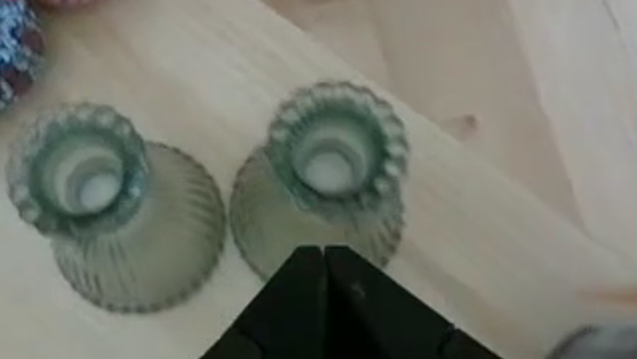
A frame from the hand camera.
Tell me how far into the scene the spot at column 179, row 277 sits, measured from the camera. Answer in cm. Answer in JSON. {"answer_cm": 24}
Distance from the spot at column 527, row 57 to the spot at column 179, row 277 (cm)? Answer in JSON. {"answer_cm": 31}
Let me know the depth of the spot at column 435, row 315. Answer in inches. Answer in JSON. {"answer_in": 3}
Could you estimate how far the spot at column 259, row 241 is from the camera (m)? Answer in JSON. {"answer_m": 0.25}
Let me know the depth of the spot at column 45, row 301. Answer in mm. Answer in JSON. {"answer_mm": 246}
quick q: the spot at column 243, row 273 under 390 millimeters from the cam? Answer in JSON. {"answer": true}
